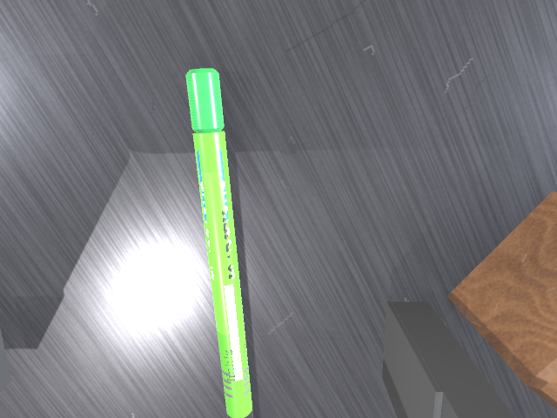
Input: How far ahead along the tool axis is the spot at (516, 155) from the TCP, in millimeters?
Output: 9 mm
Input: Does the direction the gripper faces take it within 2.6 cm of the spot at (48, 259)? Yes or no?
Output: No
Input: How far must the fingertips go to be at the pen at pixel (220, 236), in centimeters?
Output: 3.1 cm
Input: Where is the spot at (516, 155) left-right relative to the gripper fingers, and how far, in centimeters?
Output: Right 8.6 cm
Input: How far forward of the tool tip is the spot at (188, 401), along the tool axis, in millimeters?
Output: 9 mm
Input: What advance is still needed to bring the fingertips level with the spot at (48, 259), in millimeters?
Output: 8 mm
